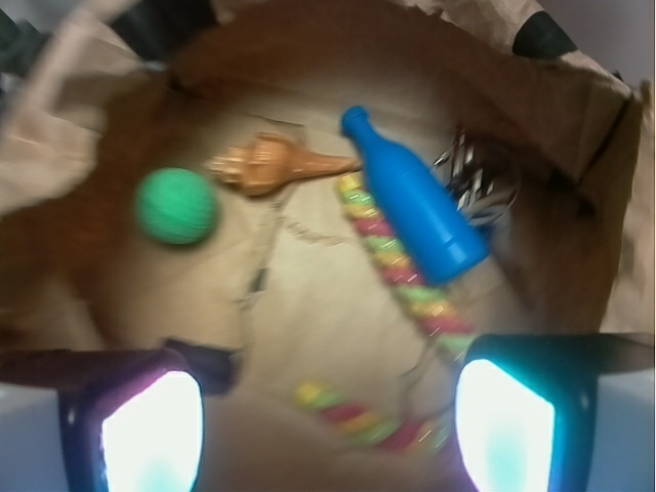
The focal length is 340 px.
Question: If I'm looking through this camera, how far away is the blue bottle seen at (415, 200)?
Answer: 17.7 cm.

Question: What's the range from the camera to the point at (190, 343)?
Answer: 19.0 cm.

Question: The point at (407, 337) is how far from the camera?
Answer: 18.8 cm.

